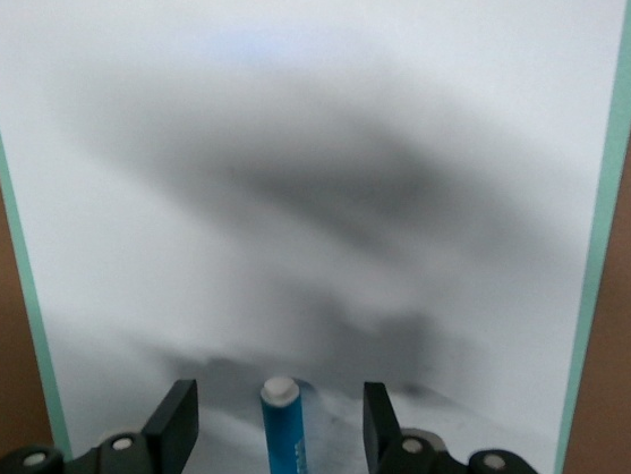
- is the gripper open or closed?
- open
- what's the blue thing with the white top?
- it looks like a marker or a small tube with a white cap.
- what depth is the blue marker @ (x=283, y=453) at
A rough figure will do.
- 0.17 m.
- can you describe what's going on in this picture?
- two black gripper fingers are on either side of a blue cylinder with a white top, near the bottom of the view. behind them is a white surface with blurry grey shadows across it. it has green strips along its left and right edges, with brown beyond them.
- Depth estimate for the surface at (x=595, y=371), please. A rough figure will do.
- 0.16 m.
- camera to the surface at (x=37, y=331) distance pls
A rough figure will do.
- 0.18 m.
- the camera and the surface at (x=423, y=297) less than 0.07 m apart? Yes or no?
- No.
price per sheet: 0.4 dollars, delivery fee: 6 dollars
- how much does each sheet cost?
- 0.4 dollars
